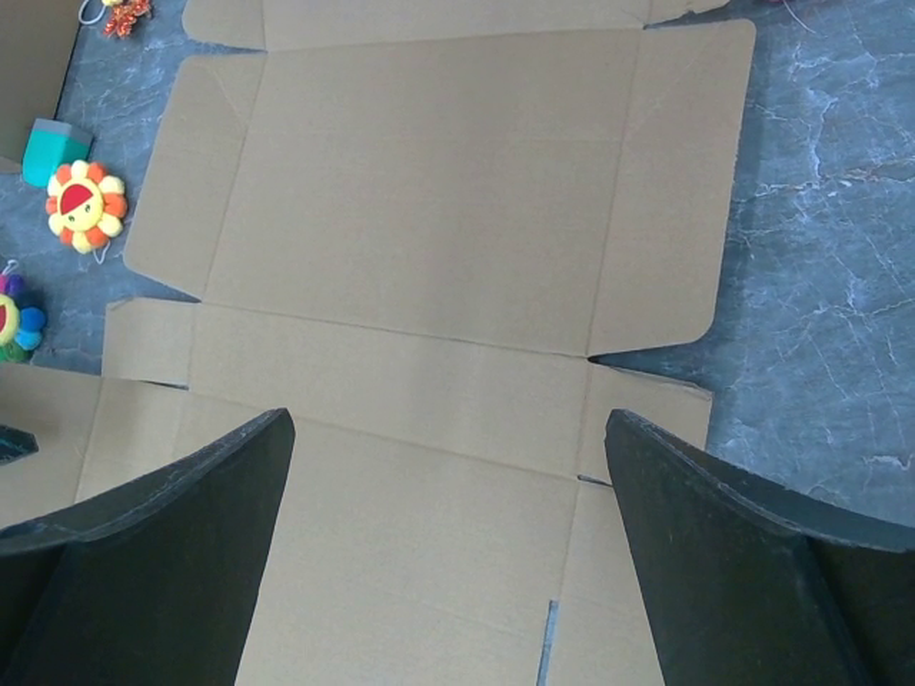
(1) Measuring x from the photo's centre, increasing to the left, is the sunflower toy at pixel column 87, row 203's horizontal error negative or positive?
Solution: positive
(2) Which way should a virtual pan shift the view, left or right, so that the plush toy at pixel column 23, row 322 drifts toward the edge?
Solution: right
(3) Sliding the sunflower toy at pixel column 87, row 203 straight sideways out of the frame, which way is the shorter trip, right or left?
Solution: left
